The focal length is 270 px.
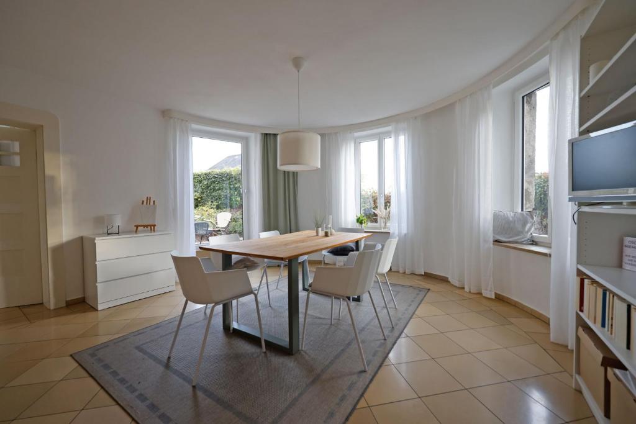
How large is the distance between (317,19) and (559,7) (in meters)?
1.79

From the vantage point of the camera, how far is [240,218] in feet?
17.3

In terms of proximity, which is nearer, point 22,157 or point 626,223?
point 626,223

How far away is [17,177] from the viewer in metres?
3.13

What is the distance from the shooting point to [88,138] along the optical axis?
3.37 metres

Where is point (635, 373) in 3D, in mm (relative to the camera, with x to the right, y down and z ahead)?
(1227, 624, 1059)

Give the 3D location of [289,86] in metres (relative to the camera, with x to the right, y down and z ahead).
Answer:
(-0.34, -1.51, 3.31)

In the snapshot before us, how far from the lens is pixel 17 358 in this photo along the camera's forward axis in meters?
2.10

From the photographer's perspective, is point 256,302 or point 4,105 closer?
point 256,302

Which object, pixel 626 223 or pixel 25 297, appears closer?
pixel 626 223

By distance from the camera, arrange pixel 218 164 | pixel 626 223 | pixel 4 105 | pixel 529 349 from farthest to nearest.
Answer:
pixel 218 164 > pixel 4 105 > pixel 529 349 > pixel 626 223

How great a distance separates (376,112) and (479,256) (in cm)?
256

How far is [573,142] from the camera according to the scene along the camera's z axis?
1.64 meters

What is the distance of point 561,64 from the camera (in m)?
2.18

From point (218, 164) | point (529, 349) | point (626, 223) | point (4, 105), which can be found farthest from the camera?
point (218, 164)

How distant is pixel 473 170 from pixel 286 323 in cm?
282

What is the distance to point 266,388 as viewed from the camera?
1.70 m

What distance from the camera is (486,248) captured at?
327cm

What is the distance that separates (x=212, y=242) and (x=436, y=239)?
3213 millimetres

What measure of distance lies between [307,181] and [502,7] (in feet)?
12.8

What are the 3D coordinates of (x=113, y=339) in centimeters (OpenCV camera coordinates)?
(-176, 110, 237)

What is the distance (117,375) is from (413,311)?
8.50ft

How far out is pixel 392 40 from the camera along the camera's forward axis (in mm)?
2381
